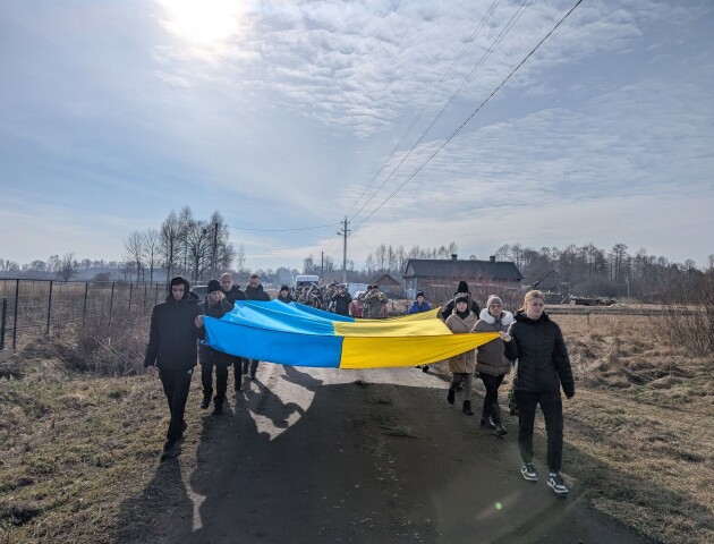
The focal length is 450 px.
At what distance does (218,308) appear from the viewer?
738 cm

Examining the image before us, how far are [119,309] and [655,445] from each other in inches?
591

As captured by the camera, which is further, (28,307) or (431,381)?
(28,307)

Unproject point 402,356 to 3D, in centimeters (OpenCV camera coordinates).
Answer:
(63, 115, 618)

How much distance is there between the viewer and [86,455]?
535 centimetres

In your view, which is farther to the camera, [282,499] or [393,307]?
[393,307]

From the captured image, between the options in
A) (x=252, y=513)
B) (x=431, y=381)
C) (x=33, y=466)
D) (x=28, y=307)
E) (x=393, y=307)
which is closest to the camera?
(x=252, y=513)

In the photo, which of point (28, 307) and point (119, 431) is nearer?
point (119, 431)

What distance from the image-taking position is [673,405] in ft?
28.6

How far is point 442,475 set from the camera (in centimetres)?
491

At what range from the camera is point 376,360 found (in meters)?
6.18

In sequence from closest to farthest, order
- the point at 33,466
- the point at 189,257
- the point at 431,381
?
the point at 33,466
the point at 431,381
the point at 189,257

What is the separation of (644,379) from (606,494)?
24.0 feet

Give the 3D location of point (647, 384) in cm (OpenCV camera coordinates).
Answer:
(647, 251, 1009)

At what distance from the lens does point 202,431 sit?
6238mm

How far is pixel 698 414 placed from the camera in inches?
317

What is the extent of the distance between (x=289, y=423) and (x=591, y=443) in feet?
13.9

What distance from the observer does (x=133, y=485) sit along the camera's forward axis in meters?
4.55

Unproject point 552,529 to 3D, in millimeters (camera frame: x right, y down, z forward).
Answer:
(1667, 2198, 3869)

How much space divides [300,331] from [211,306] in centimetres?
161

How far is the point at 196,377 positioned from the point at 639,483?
8.34m

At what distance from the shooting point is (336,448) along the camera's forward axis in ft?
18.6

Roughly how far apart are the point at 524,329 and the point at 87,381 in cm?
883
